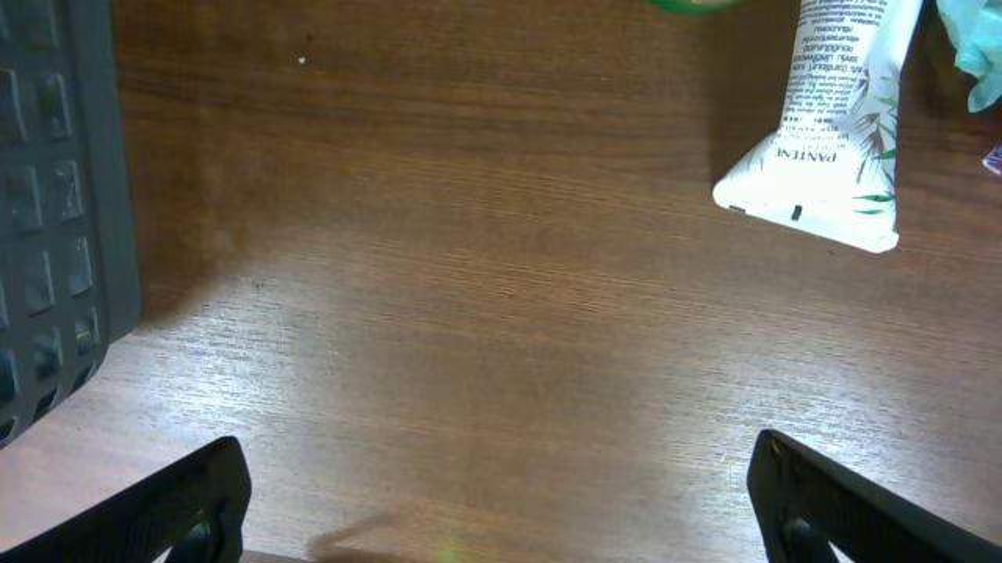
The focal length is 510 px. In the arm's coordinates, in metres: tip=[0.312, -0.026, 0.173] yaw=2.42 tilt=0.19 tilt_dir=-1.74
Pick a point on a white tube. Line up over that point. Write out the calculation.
White tube: at (811, 180)
Spot straight below the gripper: (535, 246)
Offset right in the picture ≈ 0.112 m
Offset up in the picture ≈ 0.042 m
Picture right, in the arm's axes = (cos(yaw), sin(yaw)) = (cos(2.42), sin(2.42)) = (-0.751, 0.661)
Picture up, in the arm's axes = (-sin(yaw), cos(yaw)) = (-0.661, -0.751)
Move = offset right × picture right + offset up × picture up = 0.112 × (-0.751, 0.661) + 0.042 × (-0.661, -0.751) = (-0.112, 0.042) m
New position = tip + move = (0.312, -0.026) + (-0.112, 0.042) = (0.200, 0.016) m
Distance to move = √((-0.112)² + 0.042²) = 0.120 m
Lined up to begin with (within 0.02 m)? 0.120 ≥ 0.02, so no
